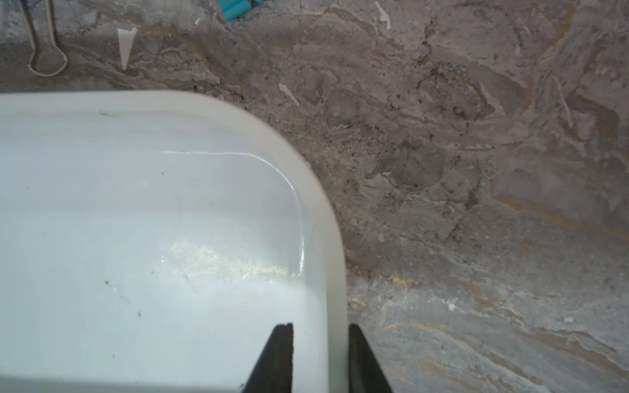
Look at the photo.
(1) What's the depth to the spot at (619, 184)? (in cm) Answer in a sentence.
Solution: In this image, the depth of the spot at (619, 184) is roughly 13.4 cm.
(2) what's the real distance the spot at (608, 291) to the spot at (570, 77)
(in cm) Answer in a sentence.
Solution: The segment joining the spot at (608, 291) and the spot at (570, 77) has a length of 9.7 cm.
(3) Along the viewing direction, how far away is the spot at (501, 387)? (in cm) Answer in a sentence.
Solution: Along the camera's viewing axis, the spot at (501, 387) is 15.5 cm out.
